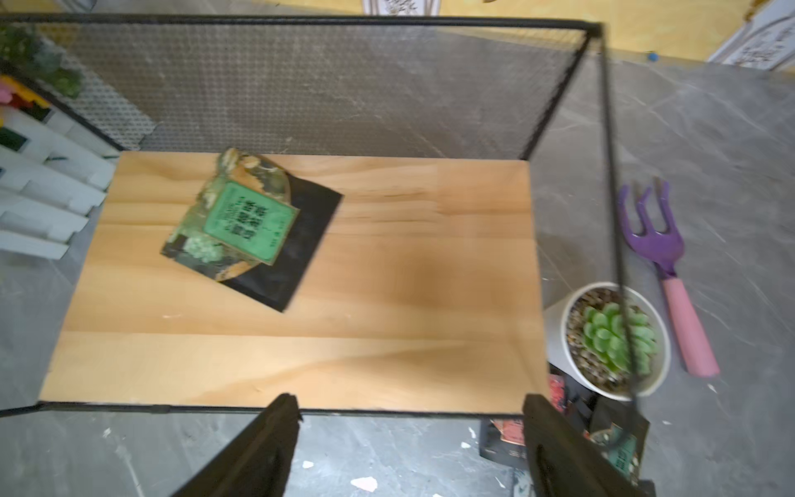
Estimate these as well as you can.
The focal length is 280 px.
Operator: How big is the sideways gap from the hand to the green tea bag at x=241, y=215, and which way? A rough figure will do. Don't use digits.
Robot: left: eleven centimetres
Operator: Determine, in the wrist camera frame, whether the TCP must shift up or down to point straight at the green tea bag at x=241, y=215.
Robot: up
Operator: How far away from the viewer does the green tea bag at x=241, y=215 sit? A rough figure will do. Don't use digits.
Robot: eighteen centimetres
